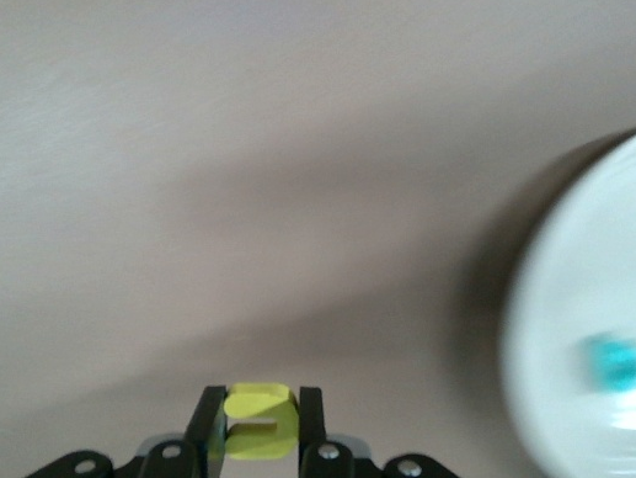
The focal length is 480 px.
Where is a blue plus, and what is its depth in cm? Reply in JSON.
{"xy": [619, 361], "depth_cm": 23.5}
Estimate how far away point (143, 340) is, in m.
0.220
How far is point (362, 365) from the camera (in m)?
0.233
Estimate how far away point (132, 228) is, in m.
0.209
